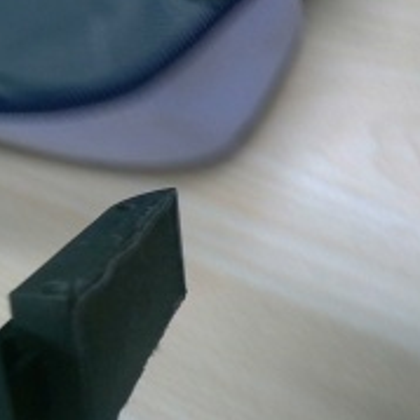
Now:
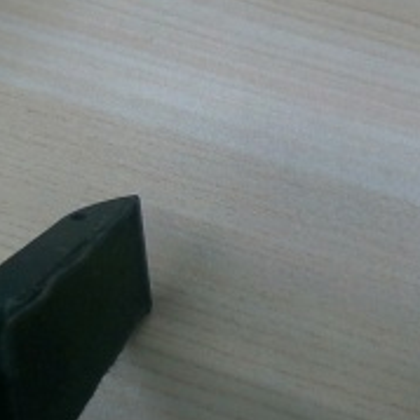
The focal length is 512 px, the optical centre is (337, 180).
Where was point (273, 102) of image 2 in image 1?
out of view
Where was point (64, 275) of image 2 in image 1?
on the gripper
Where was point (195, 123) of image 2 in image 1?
[401, 329]
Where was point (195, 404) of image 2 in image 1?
out of view
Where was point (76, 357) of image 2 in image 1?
on the gripper
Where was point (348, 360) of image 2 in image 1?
out of view
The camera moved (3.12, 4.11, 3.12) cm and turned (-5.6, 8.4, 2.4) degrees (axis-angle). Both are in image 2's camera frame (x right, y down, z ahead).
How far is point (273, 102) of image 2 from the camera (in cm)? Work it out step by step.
Same point in image 1: out of view, so can't triangulate
Depth ~ 12.2 cm
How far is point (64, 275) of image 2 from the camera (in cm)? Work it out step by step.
Same point in image 1: it moves with the camera, so can't triangulate
Depth ~ 6.2 cm
